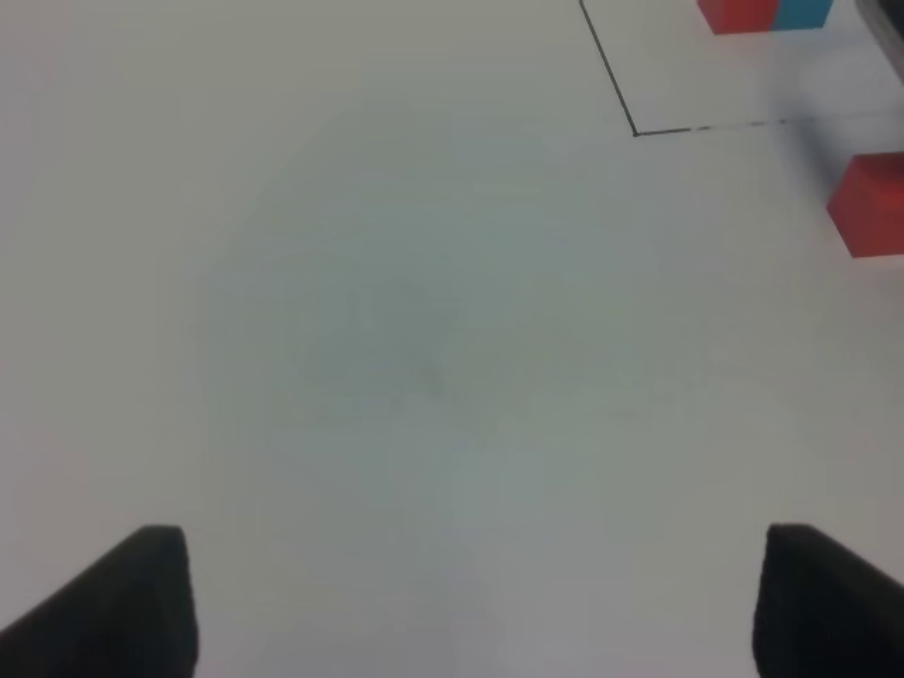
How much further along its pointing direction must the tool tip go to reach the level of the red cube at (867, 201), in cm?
About 34.7cm, forward only.

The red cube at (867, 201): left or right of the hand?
That's right.

